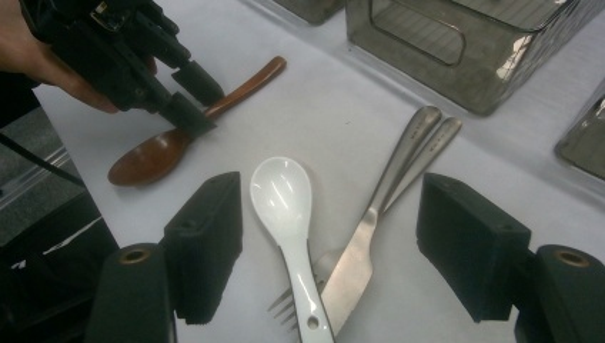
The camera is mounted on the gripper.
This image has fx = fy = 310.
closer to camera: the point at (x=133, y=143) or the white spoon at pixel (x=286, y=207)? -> The white spoon at pixel (x=286, y=207)
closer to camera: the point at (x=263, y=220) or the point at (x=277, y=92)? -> The point at (x=263, y=220)
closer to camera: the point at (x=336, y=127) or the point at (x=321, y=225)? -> The point at (x=321, y=225)
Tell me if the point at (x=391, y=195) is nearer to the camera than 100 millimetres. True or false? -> False
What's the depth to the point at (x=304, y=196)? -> 214 millimetres
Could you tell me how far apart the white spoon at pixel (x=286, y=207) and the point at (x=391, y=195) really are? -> 72 millimetres
